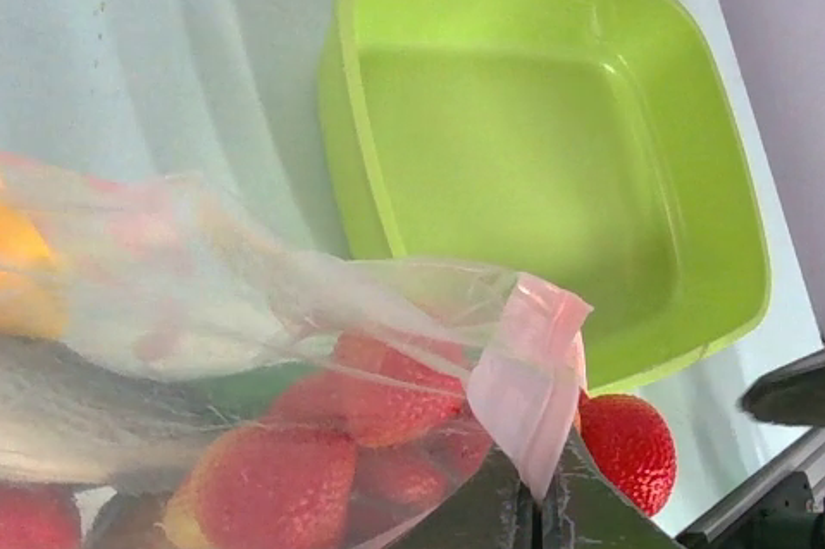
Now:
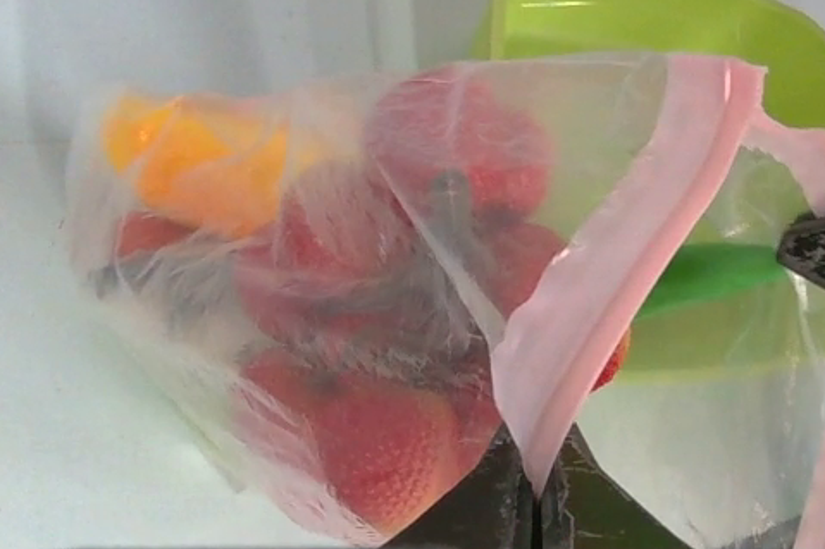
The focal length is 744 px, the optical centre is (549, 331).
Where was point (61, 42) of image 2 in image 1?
out of view
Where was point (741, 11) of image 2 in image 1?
out of view
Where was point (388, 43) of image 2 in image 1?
[224, 80]
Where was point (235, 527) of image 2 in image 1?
out of view
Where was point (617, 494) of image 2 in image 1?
on the gripper
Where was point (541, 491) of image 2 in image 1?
on the gripper
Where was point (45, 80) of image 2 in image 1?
out of view
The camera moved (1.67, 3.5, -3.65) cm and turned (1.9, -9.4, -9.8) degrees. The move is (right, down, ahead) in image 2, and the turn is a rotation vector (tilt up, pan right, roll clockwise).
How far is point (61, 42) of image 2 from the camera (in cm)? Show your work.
In image 1: out of view, so can't triangulate
Depth by eye ≈ 35.9 cm
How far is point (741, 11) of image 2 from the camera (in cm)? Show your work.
In image 1: out of view, so can't triangulate
Depth by eye ≈ 55.9 cm
